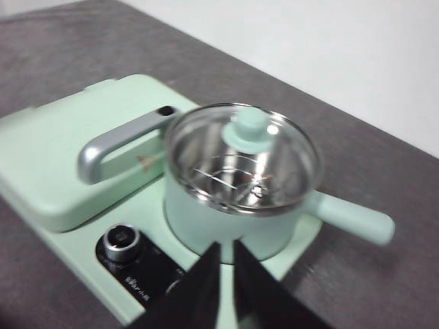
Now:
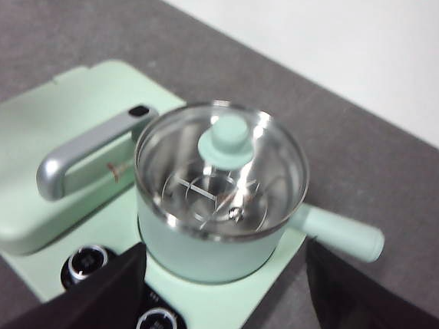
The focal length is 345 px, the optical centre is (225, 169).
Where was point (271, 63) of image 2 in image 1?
[280, 84]
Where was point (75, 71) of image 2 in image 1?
[105, 82]
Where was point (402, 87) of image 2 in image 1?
[404, 103]
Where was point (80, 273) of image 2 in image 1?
[114, 246]
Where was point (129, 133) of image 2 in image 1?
[157, 130]
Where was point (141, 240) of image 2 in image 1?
[167, 224]
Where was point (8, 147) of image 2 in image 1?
[48, 140]
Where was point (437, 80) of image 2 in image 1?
[437, 95]
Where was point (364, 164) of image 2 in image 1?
[372, 172]
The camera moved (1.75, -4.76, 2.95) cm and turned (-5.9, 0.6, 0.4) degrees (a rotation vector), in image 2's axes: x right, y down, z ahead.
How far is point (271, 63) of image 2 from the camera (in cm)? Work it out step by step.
In image 1: (280, 84)
Lens distortion: small
Corrected for the turn = (280, 84) rotated by (5.9, -0.6, -0.4) degrees = (277, 45)
Disparity in y = 45 - 63 = -18 px
Pixels from centre = 45 - 169 = -124 px
Depth = (focal length · move down - pixels from centre · move ahead) / disparity = (345 · (-4.76) - (-124) · 2.95) / (-18) = (-1642.2 - (-365.8)) / (-18) = -1276.4 / (-18) = 70.9 cm
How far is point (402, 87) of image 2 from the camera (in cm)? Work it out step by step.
In image 1: (404, 103)
Lens distortion: small
Corrected for the turn = (404, 103) rotated by (5.9, -0.6, -0.4) degrees = (403, 64)
Disparity in y = 64 - 87 = -23 px
Pixels from centre = 64 - 169 = -105 px
Depth = (focal length · move down - pixels from centre · move ahead) / disparity = (345 · (-4.76) - (-105) · 2.95) / (-23) = (-1642.2 - (-309.75)) / (-23) = -1332.45 / (-23) = 57.9 cm
